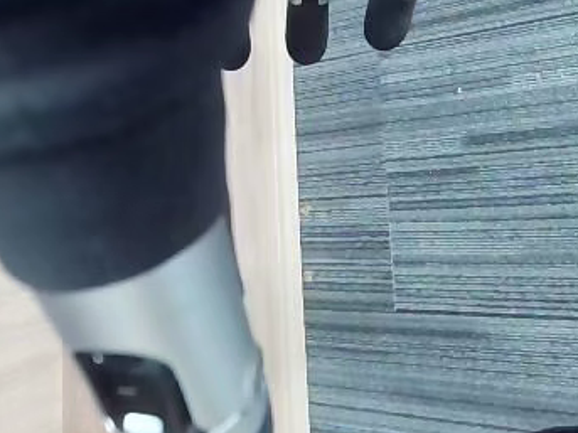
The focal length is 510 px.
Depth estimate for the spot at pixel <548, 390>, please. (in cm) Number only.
56.6
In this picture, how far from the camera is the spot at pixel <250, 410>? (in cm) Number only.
7.4
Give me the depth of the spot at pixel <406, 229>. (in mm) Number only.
616
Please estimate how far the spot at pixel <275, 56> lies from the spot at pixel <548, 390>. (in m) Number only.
0.482
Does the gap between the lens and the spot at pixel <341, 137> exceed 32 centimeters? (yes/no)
yes
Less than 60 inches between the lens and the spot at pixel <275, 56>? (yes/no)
yes
